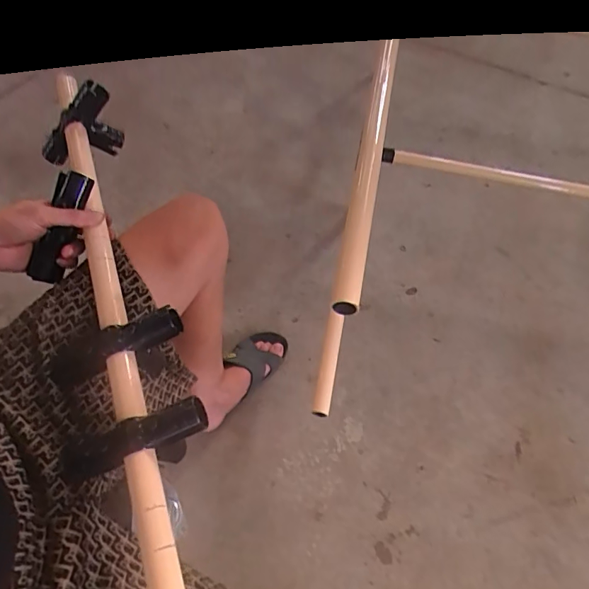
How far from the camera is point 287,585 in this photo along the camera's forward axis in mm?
798

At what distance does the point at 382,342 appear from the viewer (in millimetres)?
1027

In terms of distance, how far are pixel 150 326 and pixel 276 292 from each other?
25.68 inches

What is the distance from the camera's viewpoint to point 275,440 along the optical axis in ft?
2.939

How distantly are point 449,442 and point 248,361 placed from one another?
1.407 ft

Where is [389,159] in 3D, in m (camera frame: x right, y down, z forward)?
(0.214, -0.304, 1.052)

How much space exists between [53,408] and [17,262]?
170 millimetres

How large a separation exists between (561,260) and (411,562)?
0.726 m

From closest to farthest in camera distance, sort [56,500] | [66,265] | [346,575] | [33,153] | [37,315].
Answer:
[56,500]
[37,315]
[66,265]
[346,575]
[33,153]

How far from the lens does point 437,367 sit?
39.53 inches

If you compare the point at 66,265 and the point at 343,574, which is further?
the point at 343,574

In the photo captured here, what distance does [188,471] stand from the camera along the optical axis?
2.904ft

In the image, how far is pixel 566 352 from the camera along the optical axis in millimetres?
1070

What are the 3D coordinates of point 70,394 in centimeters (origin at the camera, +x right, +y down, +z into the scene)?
(-23.4, 10.5, 48.8)

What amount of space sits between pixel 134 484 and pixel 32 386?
0.158 meters

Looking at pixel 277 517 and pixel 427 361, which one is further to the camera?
pixel 427 361

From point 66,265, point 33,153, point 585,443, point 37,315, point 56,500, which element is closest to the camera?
point 56,500

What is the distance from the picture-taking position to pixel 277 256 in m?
1.110

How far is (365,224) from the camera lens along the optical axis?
2.683 feet

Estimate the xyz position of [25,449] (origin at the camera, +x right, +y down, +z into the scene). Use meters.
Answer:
(-0.245, 0.141, 0.426)

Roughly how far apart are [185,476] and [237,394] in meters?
0.178

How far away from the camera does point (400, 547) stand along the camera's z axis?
82.7 centimetres

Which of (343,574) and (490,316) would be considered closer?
(343,574)
